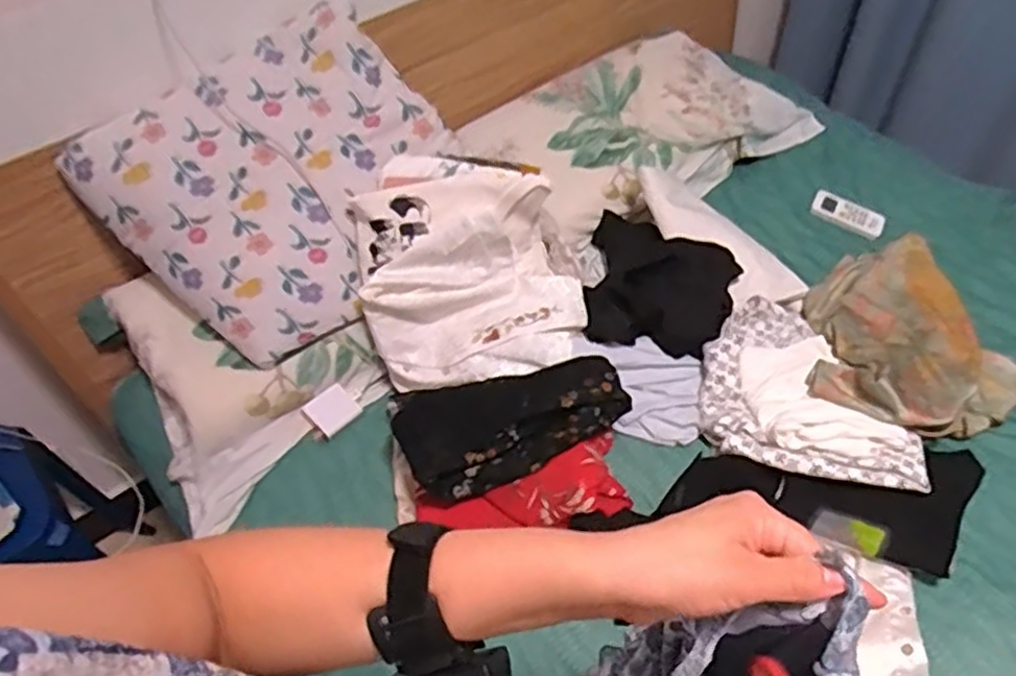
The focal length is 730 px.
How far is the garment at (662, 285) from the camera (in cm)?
116.5
